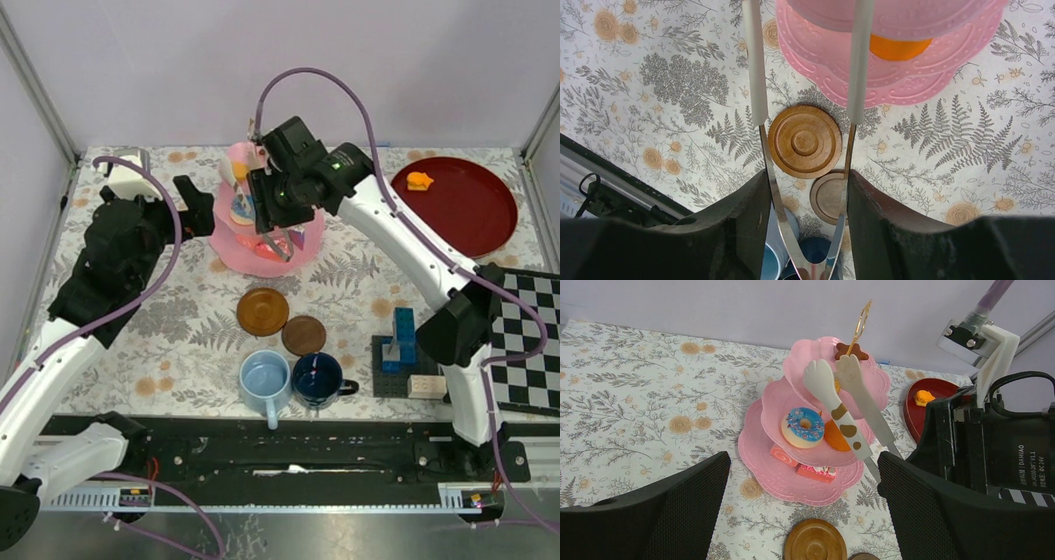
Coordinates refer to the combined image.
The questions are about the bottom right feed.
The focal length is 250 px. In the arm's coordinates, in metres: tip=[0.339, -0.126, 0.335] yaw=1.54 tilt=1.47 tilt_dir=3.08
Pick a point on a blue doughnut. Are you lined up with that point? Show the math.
Blue doughnut: pixel (804, 426)
Where the gripper would land if it went straight down: (749, 539)
Gap right in the picture ≈ 0.053 m
Gap up in the picture ≈ 0.149 m
Picture right, in the arm's axes = (cos(yaw), sin(yaw)) = (cos(1.54), sin(1.54)) = (0.031, 1.000)
Picture up, in the arm's axes = (-sin(yaw), cos(yaw)) = (-1.000, 0.031)
Move = gap right × picture right + gap up × picture up = 0.053 × (0.031, 1.000) + 0.149 × (-1.000, 0.031) = (-0.147, 0.058) m
Target = tip + move = (0.339, -0.126) + (-0.147, 0.058) = (0.192, -0.068) m
Distance to move = √((-0.147)² + 0.058²) = 0.158 m
Lined up (within 0.02 m)? 0.158 ≥ 0.02, so no
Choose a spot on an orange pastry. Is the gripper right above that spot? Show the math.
Orange pastry: pixel (834, 439)
Where the gripper would land if it went straight down: (749, 539)
Gap right in the picture ≈ 0.106 m
Gap up in the picture ≈ 0.136 m
Picture right, in the arm's axes = (cos(yaw), sin(yaw)) = (cos(1.54), sin(1.54)) = (0.031, 1.000)
Picture up, in the arm's axes = (-sin(yaw), cos(yaw)) = (-1.000, 0.031)
Move = gap right × picture right + gap up × picture up = 0.106 × (0.031, 1.000) + 0.136 × (-1.000, 0.031) = (-0.133, 0.110) m
Target = tip + move = (0.339, -0.126) + (-0.133, 0.110) = (0.206, -0.016) m
Distance to move = √((-0.133)² + 0.110²) = 0.173 m
Lined up (within 0.02 m)? 0.173 ≥ 0.02, so no
